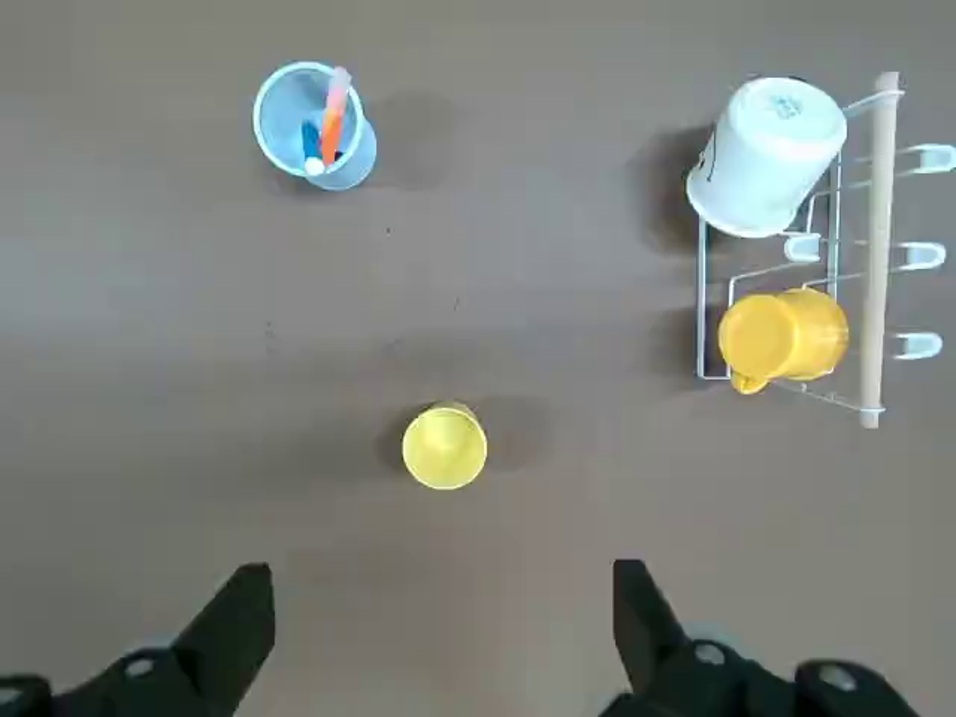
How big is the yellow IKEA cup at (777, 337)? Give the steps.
Real size: about 9.7 cm
Opposite edges: (722, 351), (845, 321)
Size in pixels = sqrt((845 - 722)^2 + (351 - 321)^2) = 127 px
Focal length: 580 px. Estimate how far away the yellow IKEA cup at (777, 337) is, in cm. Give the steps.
Depth = focal length * real size / size in pixels = 580 * 9.7 / 127 = 44.3 cm
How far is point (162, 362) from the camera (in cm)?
59.9
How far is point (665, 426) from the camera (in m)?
0.60
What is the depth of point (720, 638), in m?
0.63
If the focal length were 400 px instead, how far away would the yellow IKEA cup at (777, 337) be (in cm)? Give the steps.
Depth = focal length * real size / size in pixels = 400 * 9.7 / 127 = 30.6 cm
